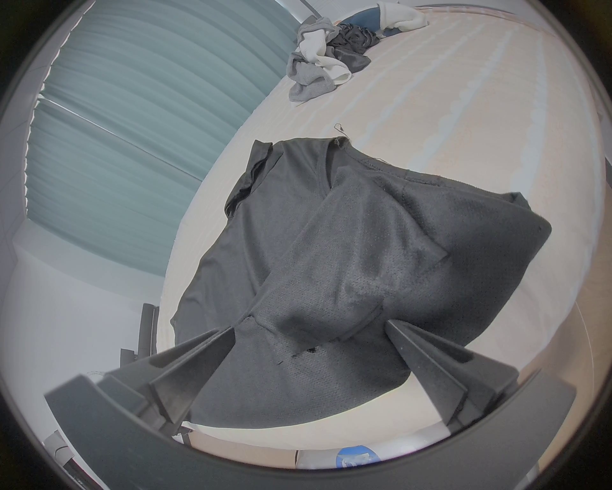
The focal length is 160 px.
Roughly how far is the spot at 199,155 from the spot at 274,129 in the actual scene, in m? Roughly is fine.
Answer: ~1.35 m
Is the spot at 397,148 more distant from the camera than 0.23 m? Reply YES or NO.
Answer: NO
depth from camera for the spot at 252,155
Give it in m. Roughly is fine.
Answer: ~0.29 m
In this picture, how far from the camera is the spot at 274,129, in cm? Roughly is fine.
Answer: ~37 cm
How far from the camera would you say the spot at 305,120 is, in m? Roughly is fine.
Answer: ~0.27 m
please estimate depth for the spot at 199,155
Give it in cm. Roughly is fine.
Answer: ~124 cm
